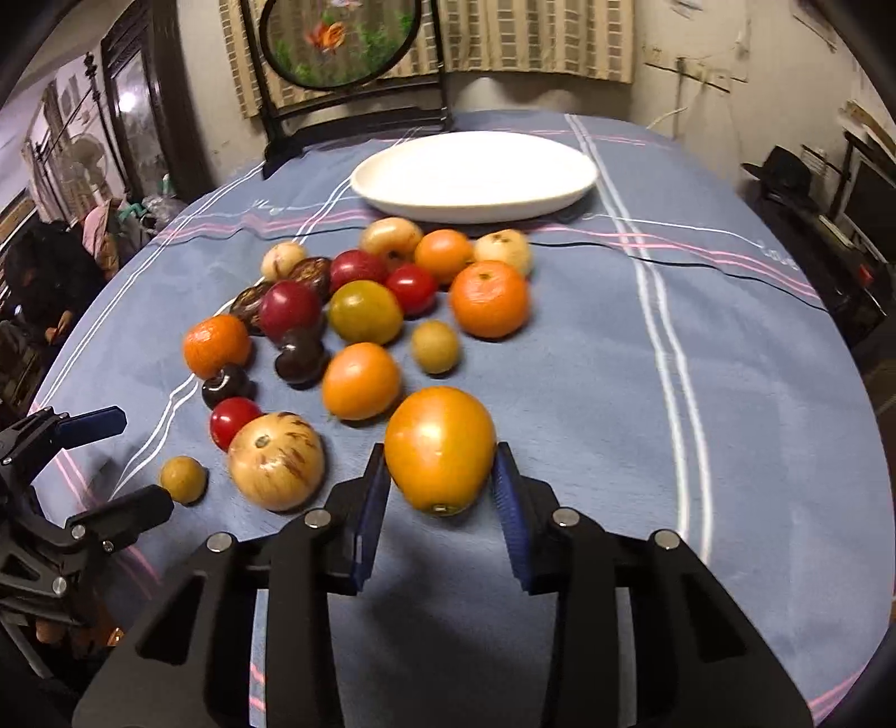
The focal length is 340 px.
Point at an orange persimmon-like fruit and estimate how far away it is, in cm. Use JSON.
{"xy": [440, 448], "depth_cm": 9.8}
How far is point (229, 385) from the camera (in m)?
0.166
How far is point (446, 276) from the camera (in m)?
0.216
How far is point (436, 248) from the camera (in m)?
0.212
